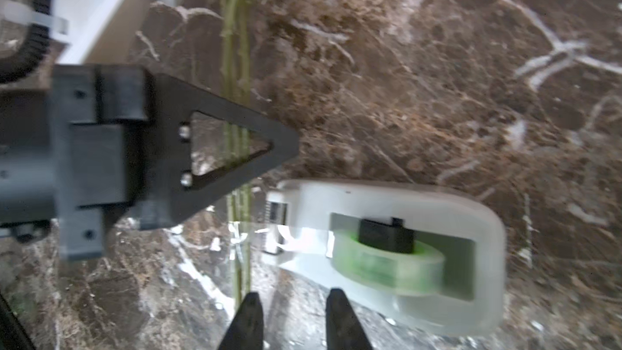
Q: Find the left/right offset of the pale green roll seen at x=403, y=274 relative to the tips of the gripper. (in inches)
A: Right by 1.7 inches.
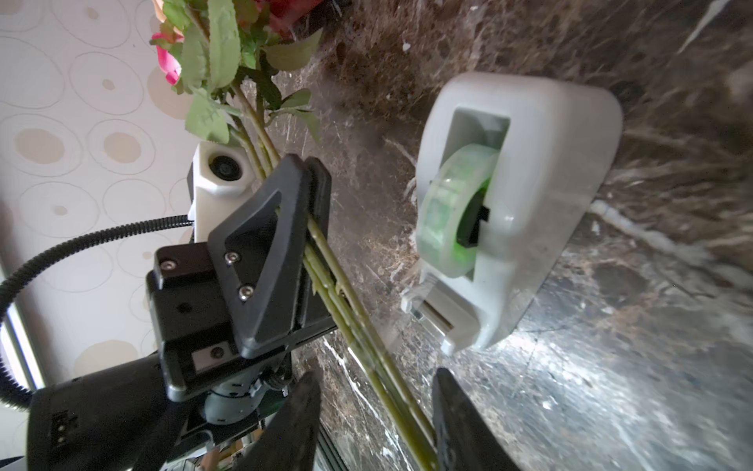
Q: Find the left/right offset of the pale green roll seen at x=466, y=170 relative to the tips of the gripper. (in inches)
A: Right by 1.3 inches.
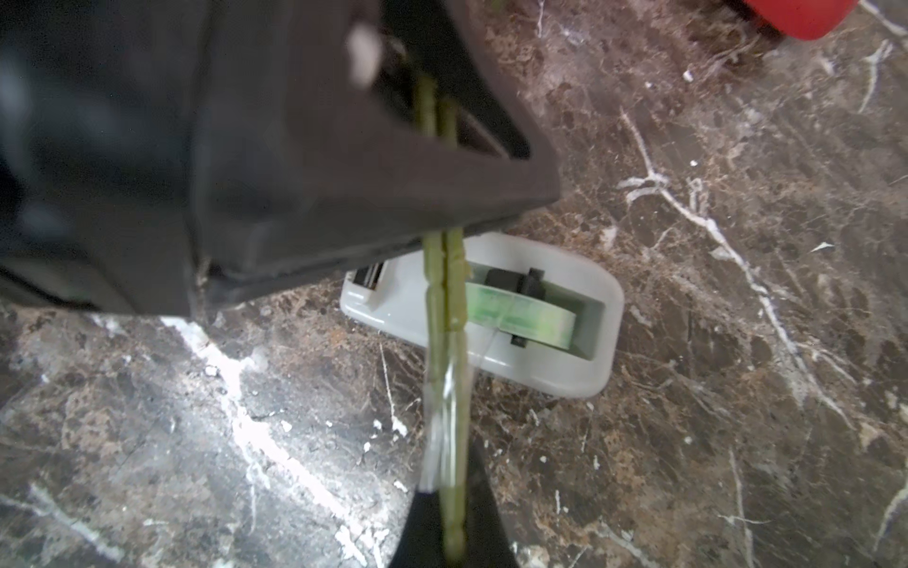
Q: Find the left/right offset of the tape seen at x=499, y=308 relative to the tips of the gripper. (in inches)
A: Right by 0.6 inches.
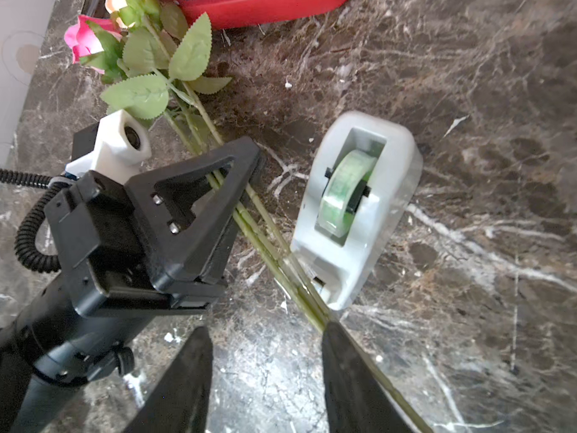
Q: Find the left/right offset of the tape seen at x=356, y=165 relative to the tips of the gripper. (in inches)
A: Right by 2.0 inches.
